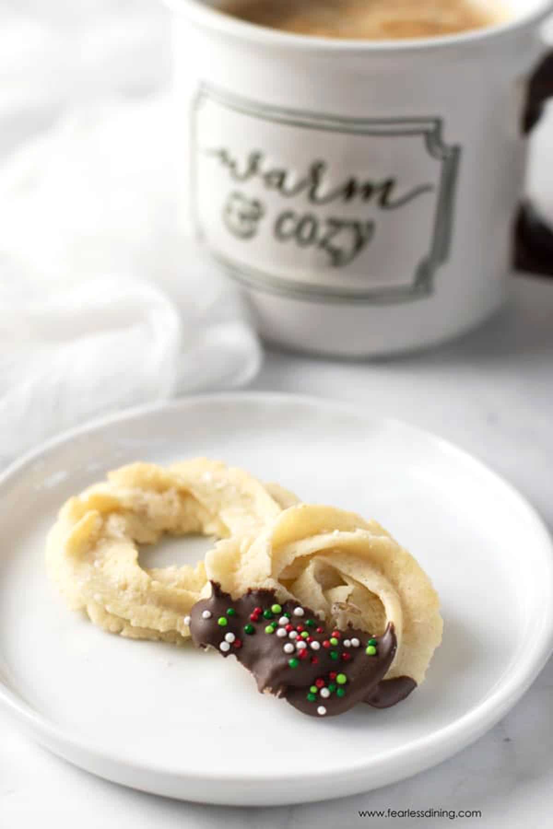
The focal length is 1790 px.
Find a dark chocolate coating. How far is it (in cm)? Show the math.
Pixel: (308, 665)
Edges: (191, 610), (407, 695)
Apparent size = √((407 - 191)² + (695 - 610)²) = 232 px
Real size ≈ 5.2 cm
Distance = focal length · real size / apparent size = 1790 · 5.2 / 232 = 40.1 cm
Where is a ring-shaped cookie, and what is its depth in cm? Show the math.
Pixel: (144, 521)
Edges: (64, 595), (253, 478)
Apparent size = √((253 - 64)² + (595 - 478)²) = 222 px
Real size ≈ 5.5 cm
Distance = focal length · real size / apparent size = 1790 · 5.5 / 222 = 44.3 cm
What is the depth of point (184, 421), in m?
0.502
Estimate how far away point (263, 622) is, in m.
0.411
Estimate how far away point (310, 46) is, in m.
0.473
